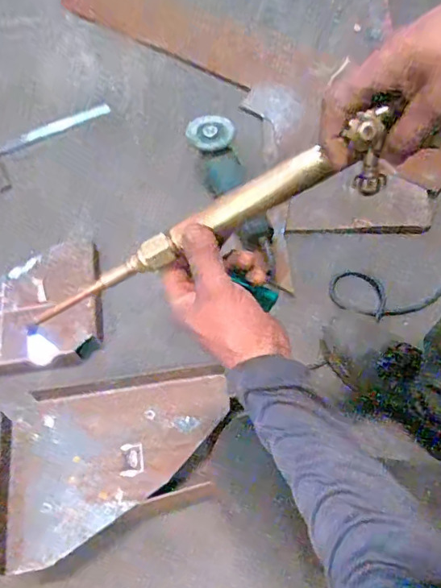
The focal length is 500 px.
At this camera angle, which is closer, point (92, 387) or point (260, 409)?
point (260, 409)

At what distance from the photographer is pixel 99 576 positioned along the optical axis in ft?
2.227

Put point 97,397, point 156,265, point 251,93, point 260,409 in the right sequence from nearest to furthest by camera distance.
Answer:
point 260,409
point 156,265
point 97,397
point 251,93

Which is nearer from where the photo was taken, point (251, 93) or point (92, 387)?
point (92, 387)

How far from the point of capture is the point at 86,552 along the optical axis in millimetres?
689

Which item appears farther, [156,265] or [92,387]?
[92,387]

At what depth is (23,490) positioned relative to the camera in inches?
25.65

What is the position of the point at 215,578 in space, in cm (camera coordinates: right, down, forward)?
(-0.8, 43.0, 68.5)

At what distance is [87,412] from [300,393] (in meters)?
0.455

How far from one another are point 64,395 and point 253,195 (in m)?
0.479

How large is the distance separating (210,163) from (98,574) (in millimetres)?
796

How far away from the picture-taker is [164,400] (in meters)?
0.732

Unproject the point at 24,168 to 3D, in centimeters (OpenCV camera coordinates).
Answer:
(-42.6, -26.0, 116.5)

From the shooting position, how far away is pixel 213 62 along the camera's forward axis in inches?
47.58

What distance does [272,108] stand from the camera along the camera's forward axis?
1.156 meters

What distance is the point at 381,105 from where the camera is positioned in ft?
1.263

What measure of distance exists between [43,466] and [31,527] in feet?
0.265

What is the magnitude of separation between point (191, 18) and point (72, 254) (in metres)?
0.550

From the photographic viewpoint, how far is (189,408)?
0.717 metres

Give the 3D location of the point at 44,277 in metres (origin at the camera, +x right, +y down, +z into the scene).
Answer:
(-0.337, -0.022, 0.989)

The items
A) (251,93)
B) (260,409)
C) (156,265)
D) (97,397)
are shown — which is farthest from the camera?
(251,93)

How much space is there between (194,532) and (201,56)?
1013 millimetres

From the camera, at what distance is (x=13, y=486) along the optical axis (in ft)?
2.139
